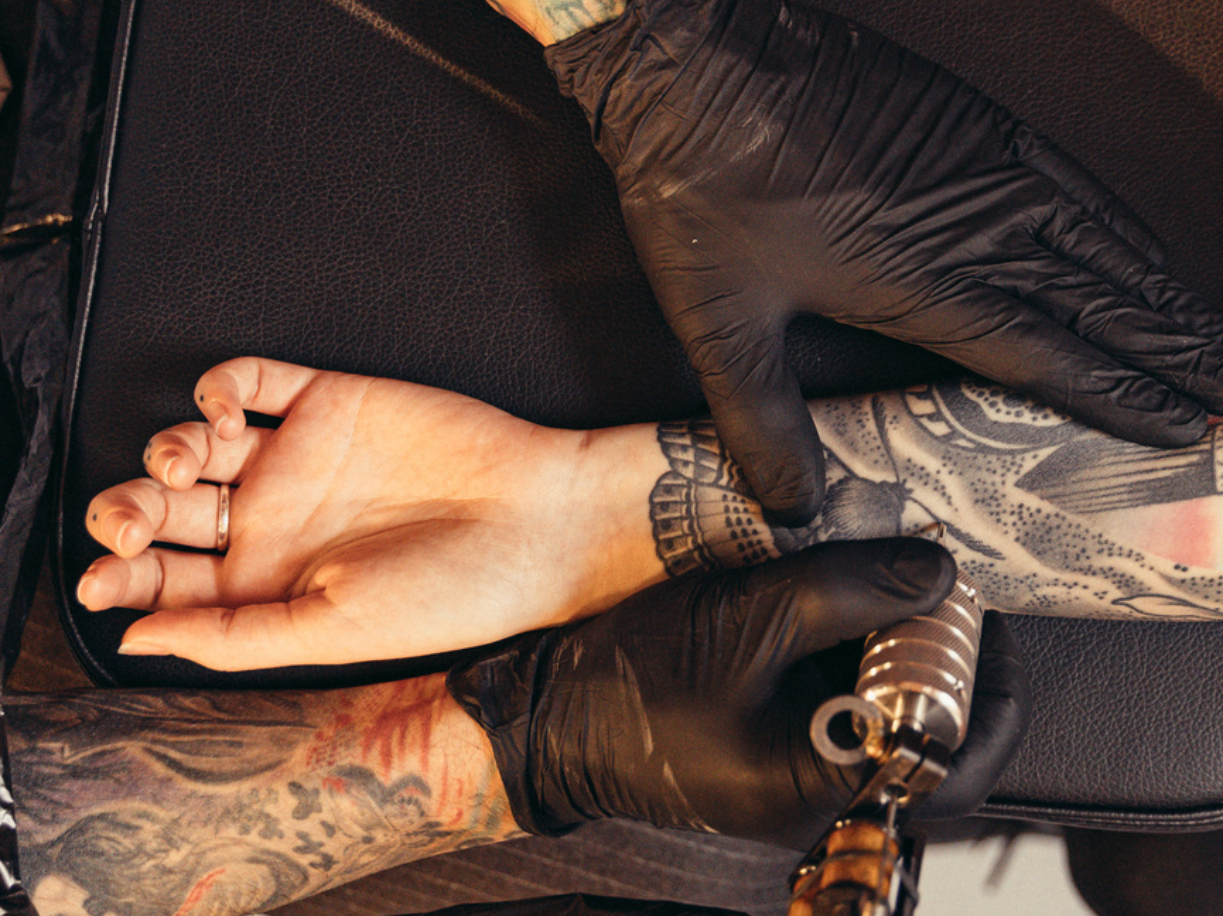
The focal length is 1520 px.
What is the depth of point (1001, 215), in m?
0.42
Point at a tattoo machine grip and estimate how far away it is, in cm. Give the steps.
Pixel: (908, 683)
Edges: (829, 758), (980, 614)
Size in pixels = √((980 - 829)² + (758 - 614)²) = 209 px
Physical size ≈ 5.1 cm
Depth = focal length × physical size / size in pixels = 1520 × 5.1 / 209 = 37.1 cm
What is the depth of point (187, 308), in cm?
44.2
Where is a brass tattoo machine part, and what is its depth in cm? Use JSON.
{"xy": [870, 834], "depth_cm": 33.6}
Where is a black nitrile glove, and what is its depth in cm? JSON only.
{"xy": [868, 222], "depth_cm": 41.6}
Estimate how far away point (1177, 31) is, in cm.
45.9
